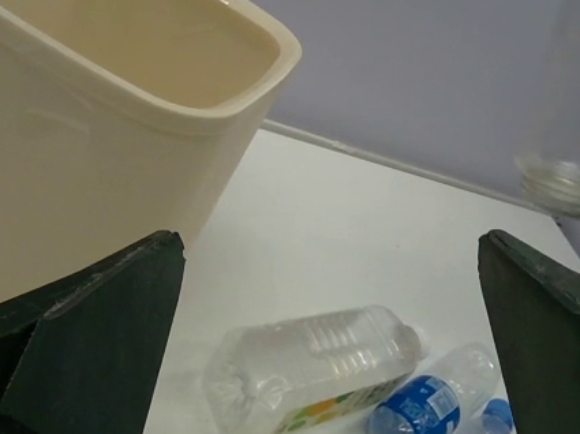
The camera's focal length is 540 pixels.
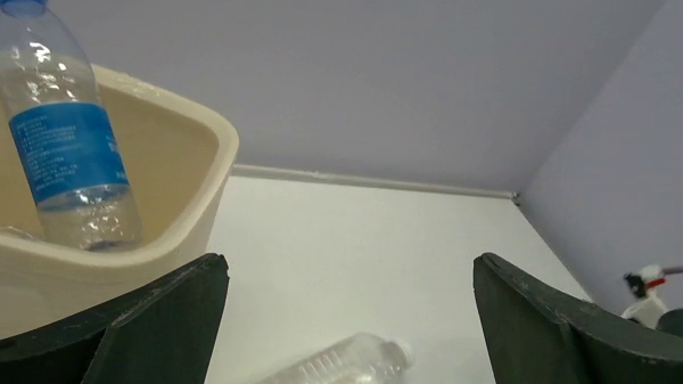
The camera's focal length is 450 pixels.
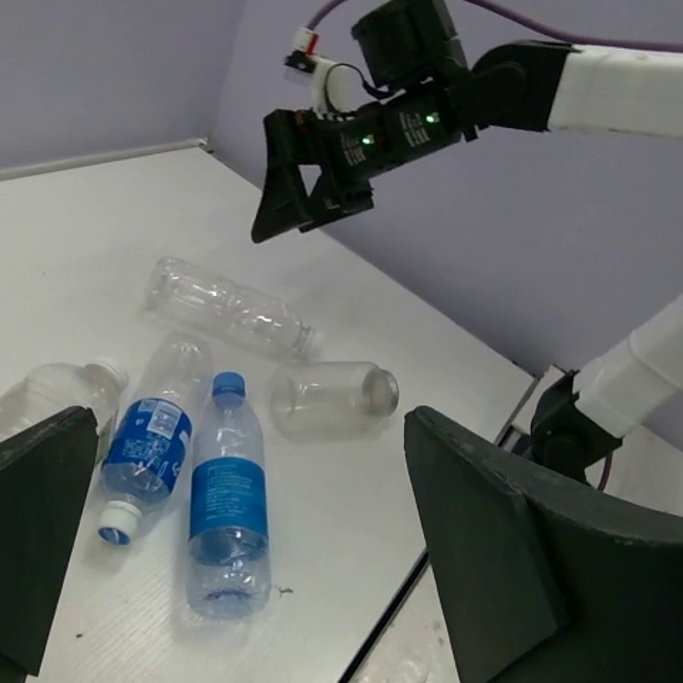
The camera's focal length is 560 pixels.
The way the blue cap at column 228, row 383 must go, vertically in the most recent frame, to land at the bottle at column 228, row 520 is down.
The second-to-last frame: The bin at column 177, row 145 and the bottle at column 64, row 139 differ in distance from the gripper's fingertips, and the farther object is the bin.
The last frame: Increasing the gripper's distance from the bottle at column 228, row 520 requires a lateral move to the right.
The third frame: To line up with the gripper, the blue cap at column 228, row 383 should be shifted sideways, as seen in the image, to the right.
